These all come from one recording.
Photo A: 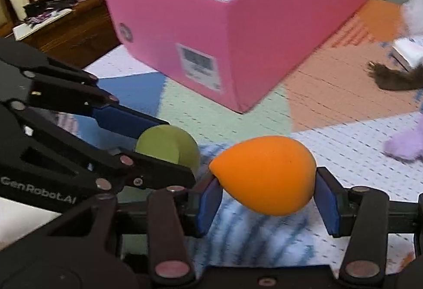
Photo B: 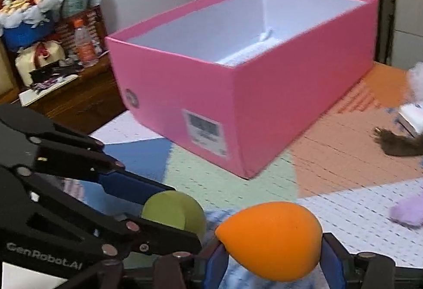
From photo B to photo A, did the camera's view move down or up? down
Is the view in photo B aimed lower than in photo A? no
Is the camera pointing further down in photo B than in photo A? no
